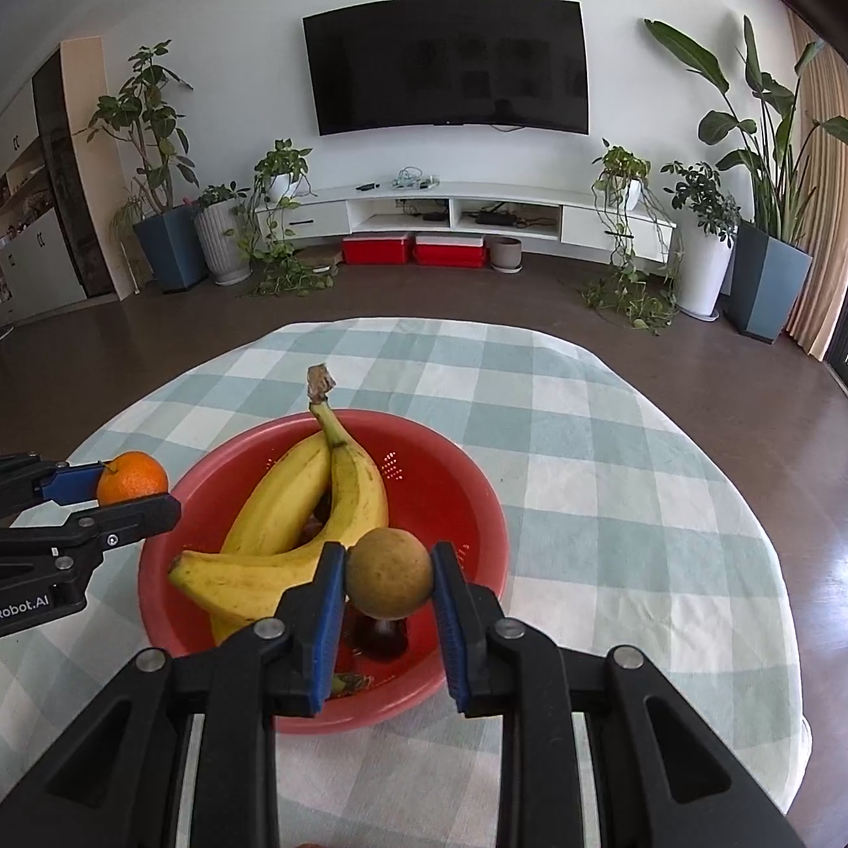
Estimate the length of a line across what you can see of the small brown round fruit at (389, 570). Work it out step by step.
Actual size ≈ 2.6 cm
Opposite edges: (389, 528), (389, 620)
Apparent size = 620 - 528 = 92 px
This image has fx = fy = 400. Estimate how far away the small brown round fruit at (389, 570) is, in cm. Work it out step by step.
Distance = focal length * actual size / apparent size = 400 * 2.6 / 92 = 11.3 cm
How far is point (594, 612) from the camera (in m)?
0.20
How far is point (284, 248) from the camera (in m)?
1.81
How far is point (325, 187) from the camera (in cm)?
182.9
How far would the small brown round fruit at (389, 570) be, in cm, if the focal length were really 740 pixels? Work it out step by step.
Distance = focal length * actual size / apparent size = 740 * 2.6 / 92 = 20.9 cm
